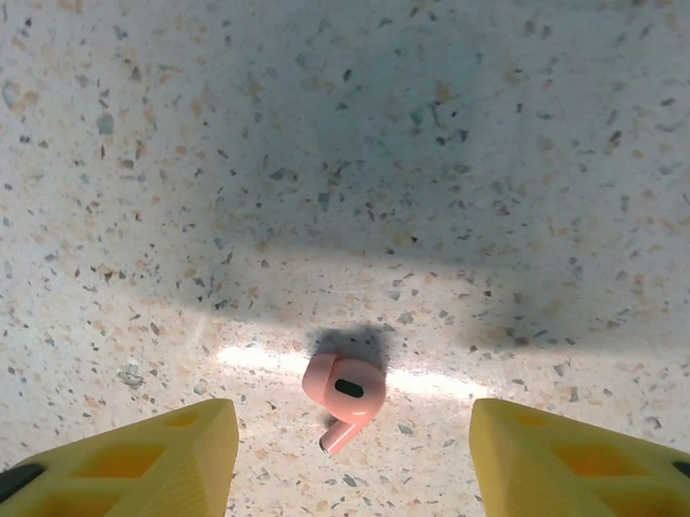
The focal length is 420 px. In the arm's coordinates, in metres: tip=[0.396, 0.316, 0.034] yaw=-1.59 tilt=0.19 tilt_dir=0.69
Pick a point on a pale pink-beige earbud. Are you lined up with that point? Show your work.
Pale pink-beige earbud: at (348, 387)
Spot straight below the gripper: (356, 398)
Gap right in the image ≈ -0.002 m
Gap up in the image ≈ 0.002 m
Image right, in the arm's axes = (cos(yaw), sin(yaw)) = (cos(-1.59), sin(-1.59)) = (-0.019, -1.000)
Image up, in the arm's axes = (-sin(yaw), cos(yaw)) = (1.000, -0.019)
Move = gap right × image right + gap up × image up = -0.002 × (-0.019, -1.000) + 0.002 × (1.000, -0.019) = (0.002, 0.002) m
New position = tip + move = (0.396, 0.316) + (0.002, 0.002) = (0.398, 0.318) m
Distance to move = √(0.002² + 0.002²) = 0.003 m
Lined up (within 0.02 m)? 0.003 < 0.02, so yes
